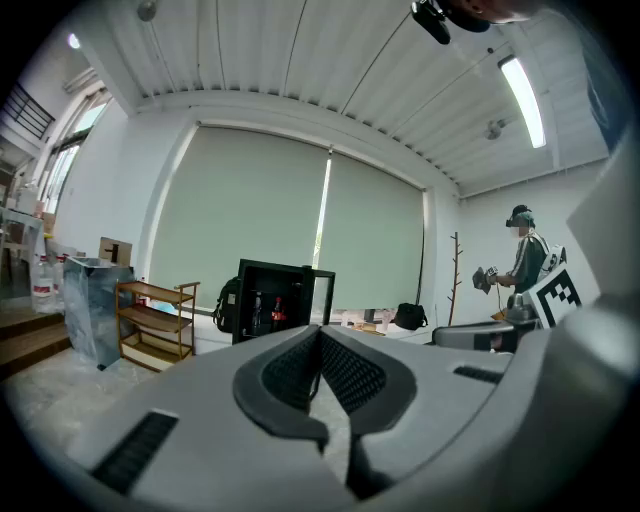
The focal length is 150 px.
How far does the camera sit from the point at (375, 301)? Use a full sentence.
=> The range from the camera to the point at (375, 301) is 1.87 metres.
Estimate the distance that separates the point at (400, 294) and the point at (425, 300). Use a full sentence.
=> Between the point at (400, 294) and the point at (425, 300), the distance is 0.51 metres.
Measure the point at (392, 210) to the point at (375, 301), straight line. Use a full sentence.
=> Measured in 3D, the distance from the point at (392, 210) to the point at (375, 301) is 1.31 metres.
